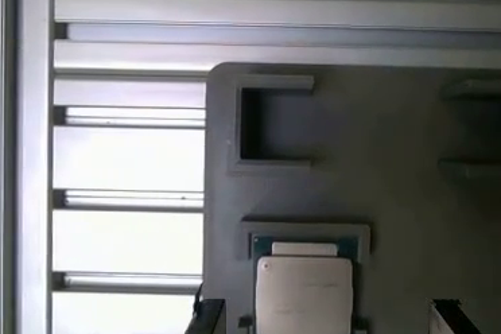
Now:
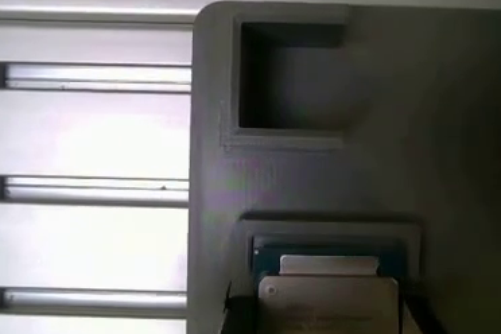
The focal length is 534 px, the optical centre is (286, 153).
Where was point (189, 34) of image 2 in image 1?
[203, 85]
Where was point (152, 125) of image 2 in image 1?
[176, 152]
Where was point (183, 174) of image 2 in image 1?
[199, 188]
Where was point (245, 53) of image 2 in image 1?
[245, 105]
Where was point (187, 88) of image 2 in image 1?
[202, 124]
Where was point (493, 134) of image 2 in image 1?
[426, 158]
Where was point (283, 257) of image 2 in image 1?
[274, 244]
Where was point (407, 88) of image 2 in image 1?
[363, 125]
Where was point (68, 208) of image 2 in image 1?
[113, 213]
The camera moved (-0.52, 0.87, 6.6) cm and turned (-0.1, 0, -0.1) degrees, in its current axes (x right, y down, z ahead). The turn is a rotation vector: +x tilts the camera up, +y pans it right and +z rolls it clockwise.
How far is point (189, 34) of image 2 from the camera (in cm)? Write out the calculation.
Same point in image 1: (203, 85)
Lens distortion: small
With the camera's turn undone = (203, 85) rotated by (0.1, 0, 0.1) degrees = (203, 84)
Shift in y = 84 − 34 = 50 px
Pixels from centre = 84 − 153 = -69 px
Depth = (focal length × move down − pixels from centre × move ahead) / shift = (534 × 0.87 − (-69) × 6.6) / 50 = (464.58 − (-455.4)) / 50 = 919.98 / 50 = 18.4 cm
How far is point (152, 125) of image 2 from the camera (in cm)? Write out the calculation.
Same point in image 1: (176, 152)
Lens distortion: small
With the camera's turn undone = (176, 152) rotated by (0.1, 0, 0.1) degrees = (176, 151)
Shift in y = 151 − 125 = 26 px
Pixels from centre = 151 − 153 = -2 px
Depth = (focal length × move down − pixels from centre × move ahead) / shift = (534 × 0.87 − (-2) × 6.6) / 26 = (464.58 − (-13.2)) / 26 = 477.78 / 26 = 18.4 cm
